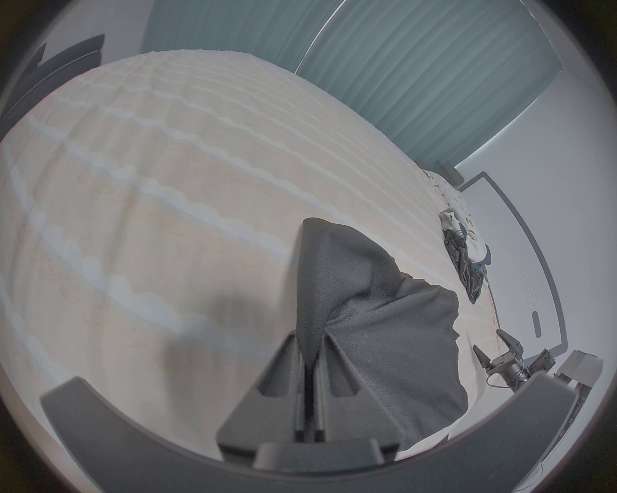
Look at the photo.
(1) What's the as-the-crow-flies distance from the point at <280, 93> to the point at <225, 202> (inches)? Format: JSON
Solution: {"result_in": 17.1}
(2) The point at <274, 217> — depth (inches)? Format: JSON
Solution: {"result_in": 5.9}
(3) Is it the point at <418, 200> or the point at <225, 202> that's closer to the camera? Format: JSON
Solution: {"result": "point at <225, 202>"}
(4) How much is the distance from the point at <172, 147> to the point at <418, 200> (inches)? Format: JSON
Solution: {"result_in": 24.7}
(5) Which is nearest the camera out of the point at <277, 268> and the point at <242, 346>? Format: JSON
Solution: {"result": "point at <242, 346>"}
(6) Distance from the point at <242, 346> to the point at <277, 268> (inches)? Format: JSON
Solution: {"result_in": 2.4}
